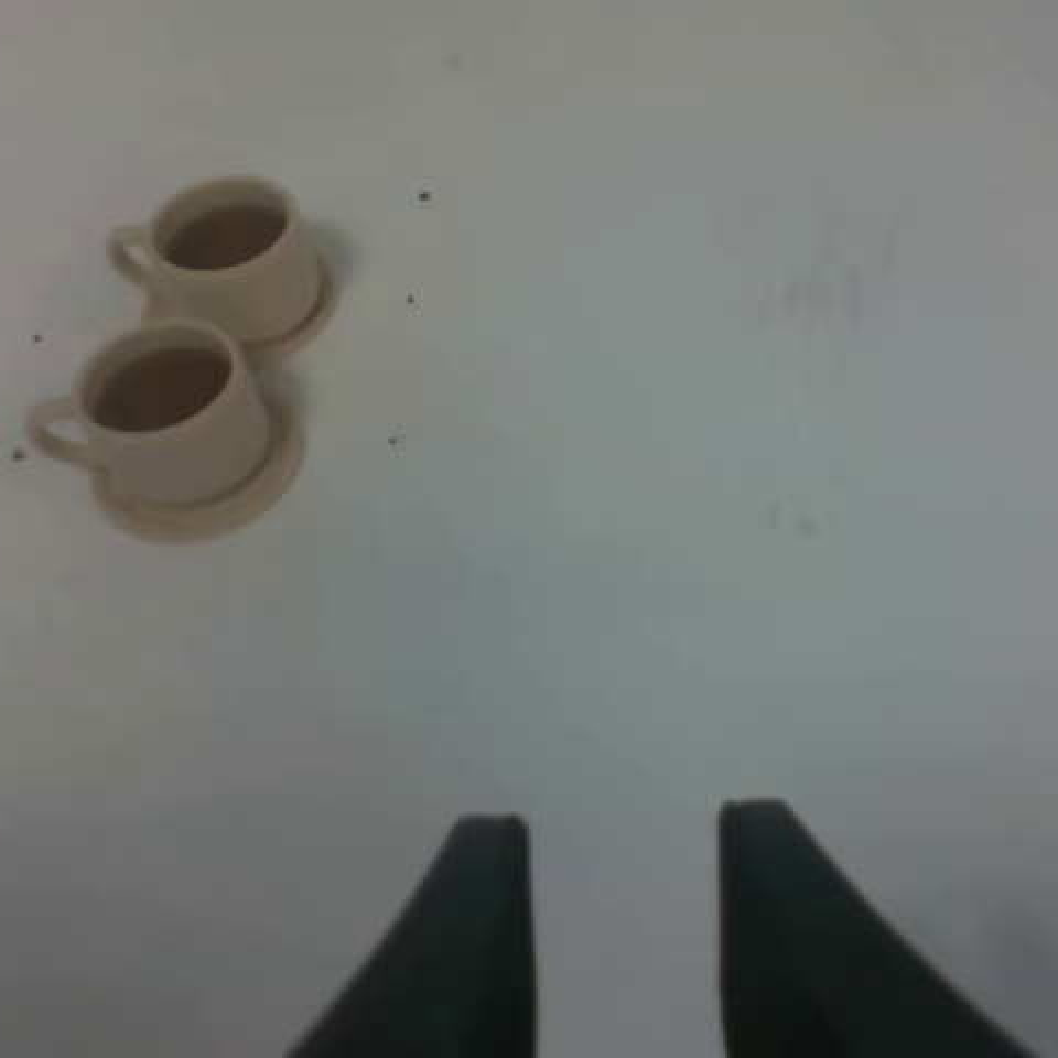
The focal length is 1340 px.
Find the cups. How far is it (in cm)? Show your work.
Location: (168, 393)
Edges: (97, 351), (223, 495)
Size in pixels = √((223 − 97)² + (495 − 351)²) = 191 px
Actual size ≈ 6.2 cm
Distance from the camera = focal length × actual size ÷ size in pixels = 1340 × 6.2 ÷ 191 = 43.5 cm
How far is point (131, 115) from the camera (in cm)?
58.3
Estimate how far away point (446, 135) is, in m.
0.562
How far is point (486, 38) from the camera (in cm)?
60.1
